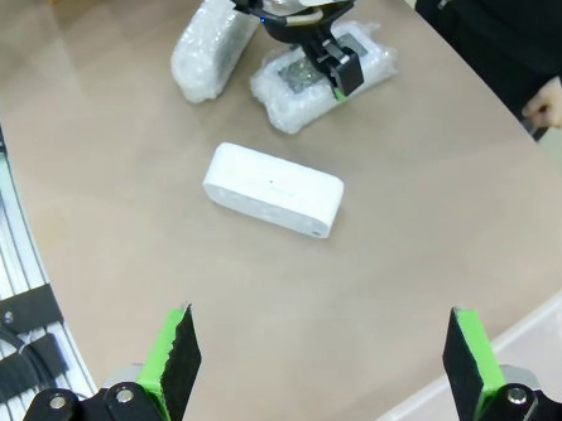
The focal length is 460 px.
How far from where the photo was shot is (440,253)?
0.479 m

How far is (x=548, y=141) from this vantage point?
152.5 cm

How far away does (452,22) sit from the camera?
0.672 m

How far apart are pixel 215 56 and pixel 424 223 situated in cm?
30.0

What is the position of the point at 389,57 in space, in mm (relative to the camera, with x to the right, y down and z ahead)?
(131, -185, 523)

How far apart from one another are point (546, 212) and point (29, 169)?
0.648 metres

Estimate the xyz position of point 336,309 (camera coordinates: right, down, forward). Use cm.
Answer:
(5.7, 10.2, 46.2)

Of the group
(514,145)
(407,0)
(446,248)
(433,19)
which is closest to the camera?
(446,248)

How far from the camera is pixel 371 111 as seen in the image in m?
0.544

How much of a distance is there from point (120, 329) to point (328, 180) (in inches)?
10.54

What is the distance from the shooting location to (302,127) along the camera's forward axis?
1.759ft

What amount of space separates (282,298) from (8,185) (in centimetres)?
52.6

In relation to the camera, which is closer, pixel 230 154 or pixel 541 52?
pixel 230 154

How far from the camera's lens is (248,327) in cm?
45.8

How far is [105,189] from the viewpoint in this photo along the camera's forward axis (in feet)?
1.692

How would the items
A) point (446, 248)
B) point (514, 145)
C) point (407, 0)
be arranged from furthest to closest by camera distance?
1. point (407, 0)
2. point (514, 145)
3. point (446, 248)

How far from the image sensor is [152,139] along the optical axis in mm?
538

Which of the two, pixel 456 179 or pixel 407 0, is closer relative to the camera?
pixel 456 179

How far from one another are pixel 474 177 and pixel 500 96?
0.303 m

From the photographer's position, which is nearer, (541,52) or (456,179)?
(456,179)

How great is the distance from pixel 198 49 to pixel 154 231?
0.208 m

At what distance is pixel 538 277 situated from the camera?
0.465 metres

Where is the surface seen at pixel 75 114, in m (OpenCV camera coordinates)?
(-0.272, -0.124, 0.555)
